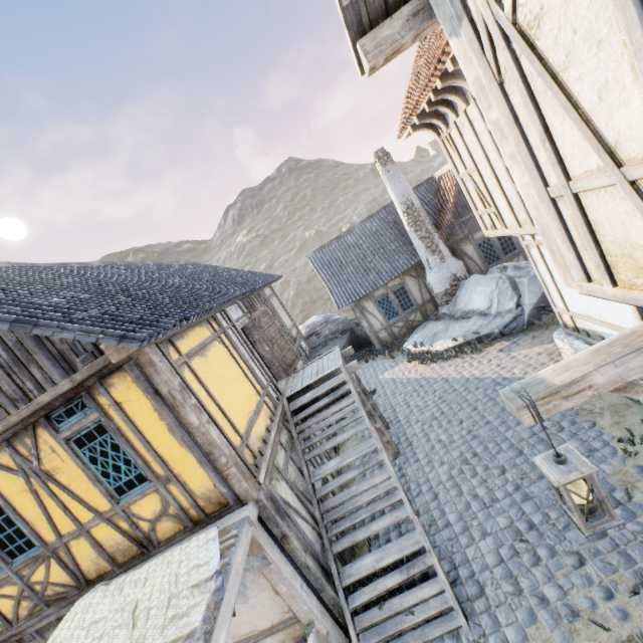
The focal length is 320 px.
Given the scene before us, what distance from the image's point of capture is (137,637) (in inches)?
143

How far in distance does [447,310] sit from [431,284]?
1.37m

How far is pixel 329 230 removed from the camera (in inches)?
2899

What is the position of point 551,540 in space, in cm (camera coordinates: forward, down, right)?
(505, 343, 361)

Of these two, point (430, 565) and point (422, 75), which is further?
point (422, 75)

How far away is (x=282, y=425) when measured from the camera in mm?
7535

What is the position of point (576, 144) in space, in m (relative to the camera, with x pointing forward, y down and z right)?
(2.24, -1.24, 1.78)

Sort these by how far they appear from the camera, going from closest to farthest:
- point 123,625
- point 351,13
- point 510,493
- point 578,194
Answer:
point 578,194
point 351,13
point 123,625
point 510,493

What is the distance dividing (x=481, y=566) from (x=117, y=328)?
21.5 feet

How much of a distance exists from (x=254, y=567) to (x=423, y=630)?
2814 mm

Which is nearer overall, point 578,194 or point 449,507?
point 578,194

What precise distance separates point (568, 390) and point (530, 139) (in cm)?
201

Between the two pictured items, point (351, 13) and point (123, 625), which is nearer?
point (351, 13)

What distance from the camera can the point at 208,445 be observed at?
4.91 metres

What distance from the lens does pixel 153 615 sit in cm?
379

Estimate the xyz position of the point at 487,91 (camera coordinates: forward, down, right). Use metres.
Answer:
(2.80, -2.00, 1.45)

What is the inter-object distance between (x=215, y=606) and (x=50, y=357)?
12.1 feet

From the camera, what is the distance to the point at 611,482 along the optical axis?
5.29 metres

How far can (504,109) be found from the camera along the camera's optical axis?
8.72 ft

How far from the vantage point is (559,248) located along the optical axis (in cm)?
308

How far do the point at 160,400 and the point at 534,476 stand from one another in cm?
680

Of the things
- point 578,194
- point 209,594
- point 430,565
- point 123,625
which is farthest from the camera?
point 430,565

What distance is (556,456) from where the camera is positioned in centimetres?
240
